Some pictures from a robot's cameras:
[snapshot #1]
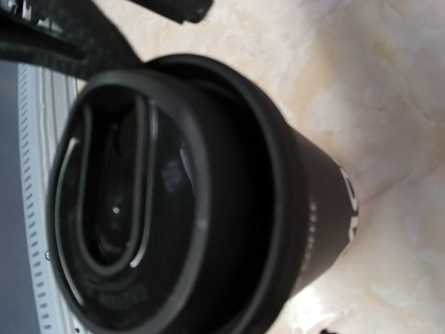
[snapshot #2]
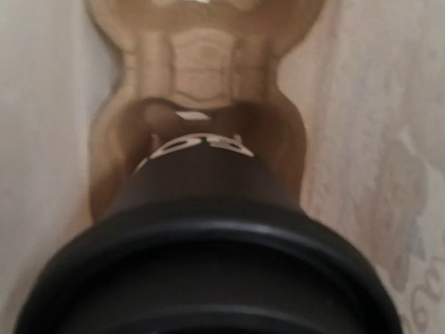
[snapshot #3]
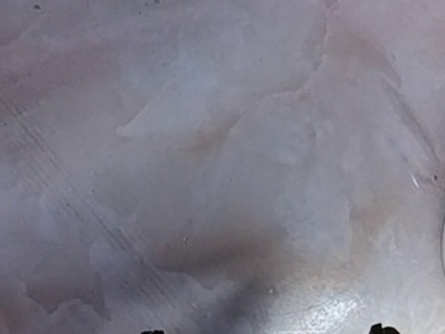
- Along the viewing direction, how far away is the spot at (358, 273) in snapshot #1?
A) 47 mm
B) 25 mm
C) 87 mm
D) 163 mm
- D
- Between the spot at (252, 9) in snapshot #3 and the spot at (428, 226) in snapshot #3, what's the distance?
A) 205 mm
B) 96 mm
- B
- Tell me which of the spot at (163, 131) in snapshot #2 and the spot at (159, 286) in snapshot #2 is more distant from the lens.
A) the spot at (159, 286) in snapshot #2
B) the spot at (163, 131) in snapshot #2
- B
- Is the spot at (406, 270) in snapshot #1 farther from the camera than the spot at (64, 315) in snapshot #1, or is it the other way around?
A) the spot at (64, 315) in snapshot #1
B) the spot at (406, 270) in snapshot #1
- A
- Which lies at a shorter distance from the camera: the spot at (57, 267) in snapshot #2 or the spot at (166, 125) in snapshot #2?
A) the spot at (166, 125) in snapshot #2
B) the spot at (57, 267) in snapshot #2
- B
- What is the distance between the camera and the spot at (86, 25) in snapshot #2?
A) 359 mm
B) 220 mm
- B
